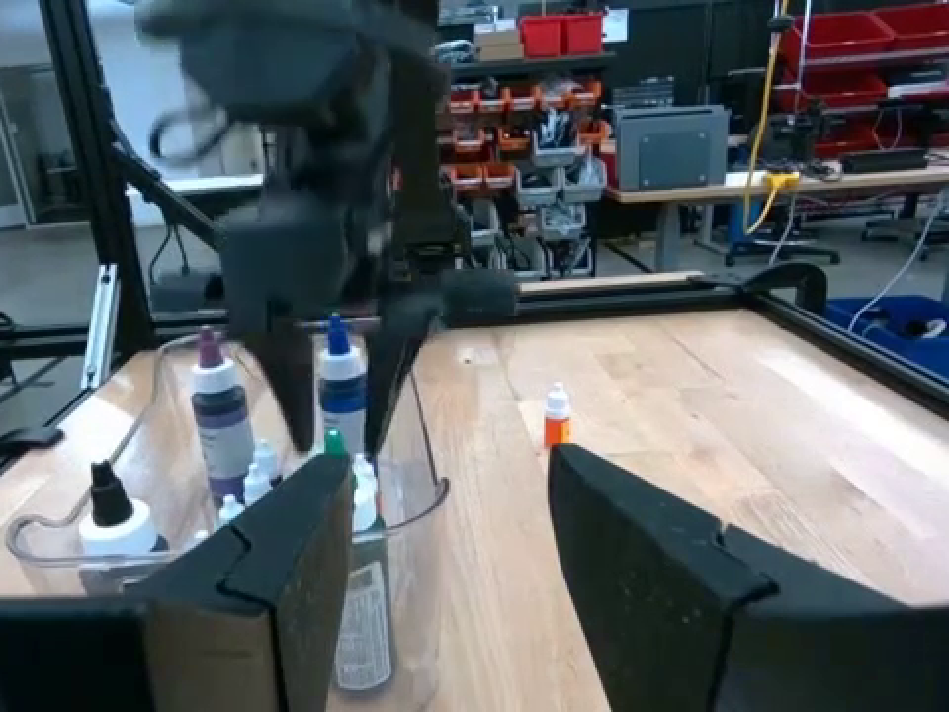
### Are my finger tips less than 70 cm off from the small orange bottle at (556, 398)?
yes

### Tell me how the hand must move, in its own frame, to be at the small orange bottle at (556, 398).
right 11.2 cm, down 13.8 cm, forward 33.7 cm

